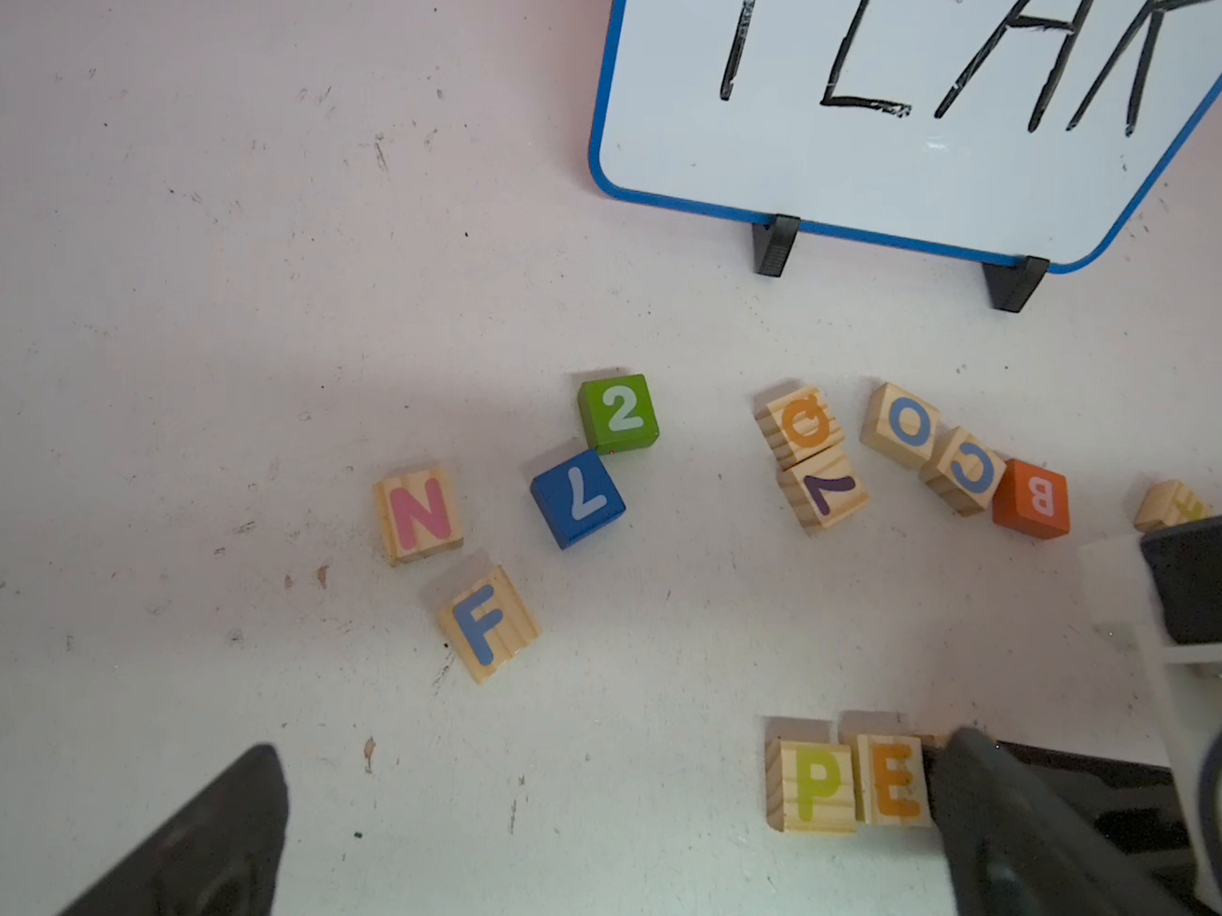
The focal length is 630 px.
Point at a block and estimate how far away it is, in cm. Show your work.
Location: (580, 504)
Edges: (544, 516), (611, 480)
Apparent size = √((611 − 544)² + (516 − 480)²) = 76 px
Physical size ≈ 3.1 cm
Depth = focal length × physical size / apparent size = 630 × 3.1 / 76 = 25.7 cm
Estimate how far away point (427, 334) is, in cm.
28.6
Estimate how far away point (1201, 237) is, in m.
0.430
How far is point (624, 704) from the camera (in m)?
0.247
